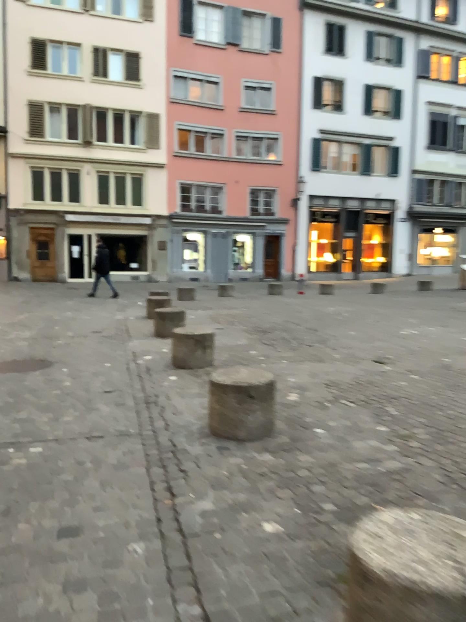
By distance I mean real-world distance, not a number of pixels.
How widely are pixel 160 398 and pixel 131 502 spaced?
1.97 metres

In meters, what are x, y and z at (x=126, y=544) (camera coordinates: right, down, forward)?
(-0.48, 1.08, 2.35)

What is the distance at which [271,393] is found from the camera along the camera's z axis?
369 cm

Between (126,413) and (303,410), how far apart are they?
4.80 feet

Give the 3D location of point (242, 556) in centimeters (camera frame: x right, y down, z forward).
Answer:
(5, 110, 227)

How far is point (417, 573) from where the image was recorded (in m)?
1.45

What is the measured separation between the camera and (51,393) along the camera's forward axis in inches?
185

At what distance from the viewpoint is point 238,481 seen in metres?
3.01

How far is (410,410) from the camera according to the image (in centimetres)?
426

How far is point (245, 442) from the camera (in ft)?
11.8

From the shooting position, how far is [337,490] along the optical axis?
2883 mm

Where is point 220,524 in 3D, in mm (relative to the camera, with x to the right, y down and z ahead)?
(-54, 1070, 2527)

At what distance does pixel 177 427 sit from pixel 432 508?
1.92 metres

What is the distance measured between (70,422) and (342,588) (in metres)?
2.54

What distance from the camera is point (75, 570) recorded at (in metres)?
2.14

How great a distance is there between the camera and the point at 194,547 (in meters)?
2.34
